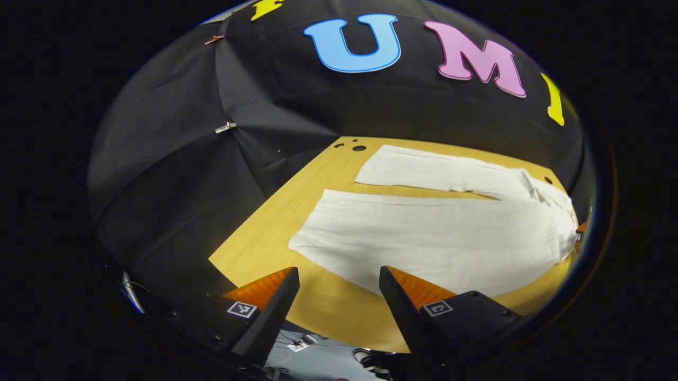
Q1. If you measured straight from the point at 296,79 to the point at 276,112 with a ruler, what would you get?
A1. Roughly 0.199 m.

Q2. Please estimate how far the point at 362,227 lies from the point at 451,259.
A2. About 0.175 m, straight-line.

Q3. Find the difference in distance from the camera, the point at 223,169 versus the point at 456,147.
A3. 0.110 m.

